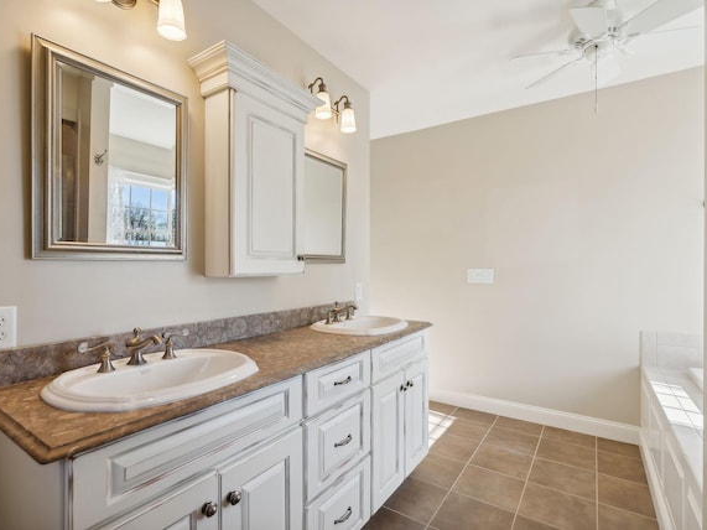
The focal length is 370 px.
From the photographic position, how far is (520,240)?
2.97 meters

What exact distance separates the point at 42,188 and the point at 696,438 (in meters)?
2.48

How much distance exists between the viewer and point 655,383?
219 cm

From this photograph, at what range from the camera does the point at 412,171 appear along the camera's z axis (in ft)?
11.4

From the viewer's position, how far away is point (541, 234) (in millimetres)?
2896

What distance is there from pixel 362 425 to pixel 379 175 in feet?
8.60

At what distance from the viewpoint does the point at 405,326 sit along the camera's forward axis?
6.61 feet

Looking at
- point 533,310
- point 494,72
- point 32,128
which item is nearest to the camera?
point 32,128

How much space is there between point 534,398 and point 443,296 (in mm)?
1047

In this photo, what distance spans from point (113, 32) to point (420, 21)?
4.67 ft

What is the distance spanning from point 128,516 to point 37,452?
25 centimetres

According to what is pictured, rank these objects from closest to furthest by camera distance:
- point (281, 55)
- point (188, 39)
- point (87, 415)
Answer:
point (87, 415) → point (188, 39) → point (281, 55)

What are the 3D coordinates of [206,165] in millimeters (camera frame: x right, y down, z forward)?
(-615, -416, 1514)

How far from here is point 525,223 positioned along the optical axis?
9.68 ft

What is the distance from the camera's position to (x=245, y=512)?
3.38ft

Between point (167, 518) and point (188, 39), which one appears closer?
point (167, 518)

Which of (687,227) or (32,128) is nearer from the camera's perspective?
(32,128)

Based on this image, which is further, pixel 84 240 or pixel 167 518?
pixel 84 240

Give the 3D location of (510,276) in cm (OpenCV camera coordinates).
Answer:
(127, 9, 302)

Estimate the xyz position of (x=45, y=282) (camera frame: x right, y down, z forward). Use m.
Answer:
(-0.93, 0.05, 1.08)

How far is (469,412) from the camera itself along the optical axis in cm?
312

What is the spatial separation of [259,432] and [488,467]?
179 centimetres

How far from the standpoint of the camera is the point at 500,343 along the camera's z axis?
307cm
